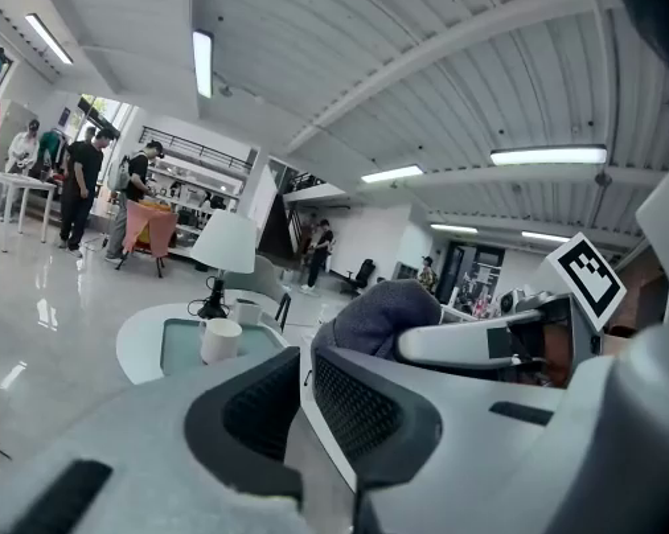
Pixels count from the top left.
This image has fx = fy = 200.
The camera is separated from the spot at (136, 220) by 1.54 meters.
The spot at (284, 250) sits 5.88 meters from the camera.
In camera coordinates, the spot at (271, 243) has a depth of 5.61 meters.
As the crow flies, the spot at (284, 250) to the spot at (201, 167) is 3.36 meters.
The distance from the camera to the spot at (351, 249) comes out to 5.53 meters.
The camera depth at the spot at (448, 183) is 3.00 meters.
The range from the camera to the spot at (278, 204) is 5.59 meters.
